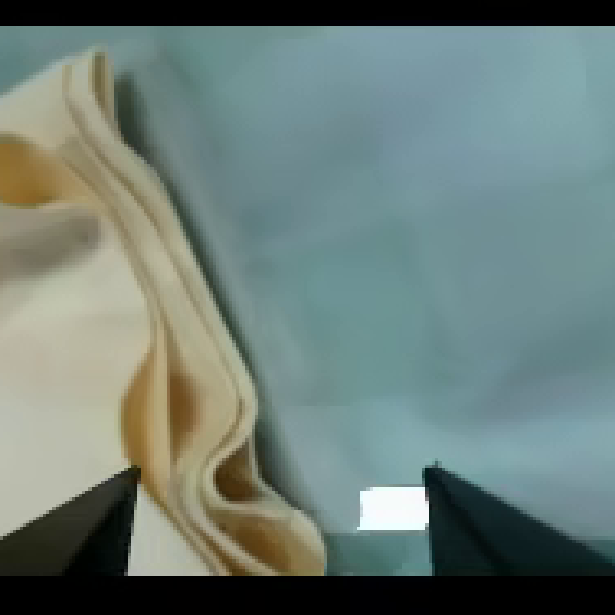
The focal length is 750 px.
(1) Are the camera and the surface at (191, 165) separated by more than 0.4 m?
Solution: No.
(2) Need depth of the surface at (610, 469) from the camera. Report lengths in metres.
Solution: About 0.176 m.
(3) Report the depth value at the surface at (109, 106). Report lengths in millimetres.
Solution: I'd estimate 190 mm.
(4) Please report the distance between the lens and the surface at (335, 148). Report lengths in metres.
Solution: 0.172 m or so.
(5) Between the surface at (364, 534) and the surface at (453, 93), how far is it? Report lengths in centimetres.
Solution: roughly 13.6 cm
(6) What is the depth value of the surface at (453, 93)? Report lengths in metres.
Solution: It's roughly 0.153 m from the lens.
